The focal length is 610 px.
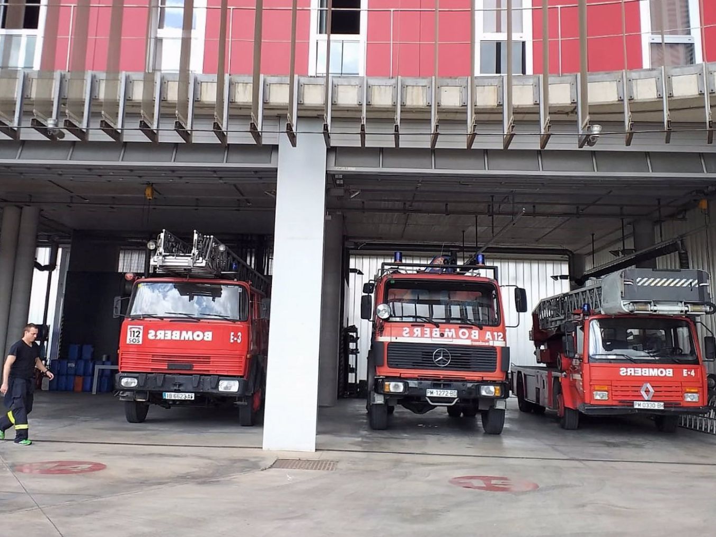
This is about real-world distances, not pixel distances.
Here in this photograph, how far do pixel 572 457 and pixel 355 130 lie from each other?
604 cm

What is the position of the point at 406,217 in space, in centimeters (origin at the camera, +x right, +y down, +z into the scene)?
(133, -139, 1665)

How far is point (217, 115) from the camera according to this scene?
8.67 m

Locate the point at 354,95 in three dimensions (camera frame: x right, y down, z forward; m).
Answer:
(-0.05, -2.72, 9.53)

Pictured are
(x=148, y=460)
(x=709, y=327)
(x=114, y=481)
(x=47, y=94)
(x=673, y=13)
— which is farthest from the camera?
(x=709, y=327)

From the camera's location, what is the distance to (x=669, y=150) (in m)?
9.67

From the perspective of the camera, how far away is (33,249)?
16746mm

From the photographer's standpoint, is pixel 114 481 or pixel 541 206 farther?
pixel 541 206

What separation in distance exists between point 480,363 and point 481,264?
2141mm

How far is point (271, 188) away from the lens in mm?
13800

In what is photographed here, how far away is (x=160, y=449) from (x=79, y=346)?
12552 mm

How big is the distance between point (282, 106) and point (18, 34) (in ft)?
19.5

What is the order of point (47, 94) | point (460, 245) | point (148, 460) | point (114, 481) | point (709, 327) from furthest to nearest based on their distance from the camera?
1. point (460, 245)
2. point (709, 327)
3. point (47, 94)
4. point (148, 460)
5. point (114, 481)

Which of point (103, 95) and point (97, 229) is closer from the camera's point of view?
point (103, 95)

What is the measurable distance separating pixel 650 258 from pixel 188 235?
13920mm

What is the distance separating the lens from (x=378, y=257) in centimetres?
2251

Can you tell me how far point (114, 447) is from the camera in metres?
8.69

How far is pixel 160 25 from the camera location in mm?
11204

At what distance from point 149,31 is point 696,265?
44.8ft

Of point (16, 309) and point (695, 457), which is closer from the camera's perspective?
point (695, 457)

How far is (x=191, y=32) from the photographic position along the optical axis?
9592 millimetres

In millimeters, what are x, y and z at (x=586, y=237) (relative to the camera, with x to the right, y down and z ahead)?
(7067, -969, 19023)

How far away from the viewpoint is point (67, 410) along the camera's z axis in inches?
523
